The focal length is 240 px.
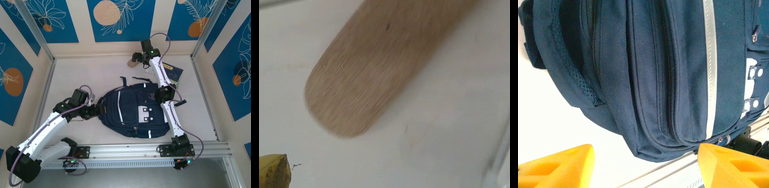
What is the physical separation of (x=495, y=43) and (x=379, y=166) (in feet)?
0.416

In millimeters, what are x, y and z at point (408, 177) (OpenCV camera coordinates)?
(19, 63, 182)

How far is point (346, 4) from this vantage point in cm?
20.8

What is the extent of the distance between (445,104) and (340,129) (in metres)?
0.080

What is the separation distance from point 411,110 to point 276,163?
111 millimetres

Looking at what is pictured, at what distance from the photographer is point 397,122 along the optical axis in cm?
18.7

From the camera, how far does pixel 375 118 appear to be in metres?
0.182

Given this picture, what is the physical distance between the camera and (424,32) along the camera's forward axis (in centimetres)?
16.2

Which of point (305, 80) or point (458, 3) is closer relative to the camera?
point (458, 3)

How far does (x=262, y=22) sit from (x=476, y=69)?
0.206m

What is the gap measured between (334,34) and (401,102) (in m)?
0.085

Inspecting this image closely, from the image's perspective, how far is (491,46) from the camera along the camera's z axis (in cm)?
16.5

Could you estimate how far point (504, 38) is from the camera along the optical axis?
0.162 metres

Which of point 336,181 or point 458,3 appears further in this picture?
point 336,181

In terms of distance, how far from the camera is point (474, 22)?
170mm

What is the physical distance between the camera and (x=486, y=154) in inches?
6.42

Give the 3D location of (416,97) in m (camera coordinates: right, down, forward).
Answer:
(0.025, 0.002, 0.182)

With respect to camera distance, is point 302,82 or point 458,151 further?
point 302,82

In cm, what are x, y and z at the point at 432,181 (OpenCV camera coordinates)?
(3.5, 6.4, 17.5)

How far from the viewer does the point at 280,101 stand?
22.6 cm

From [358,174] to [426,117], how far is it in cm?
7.2
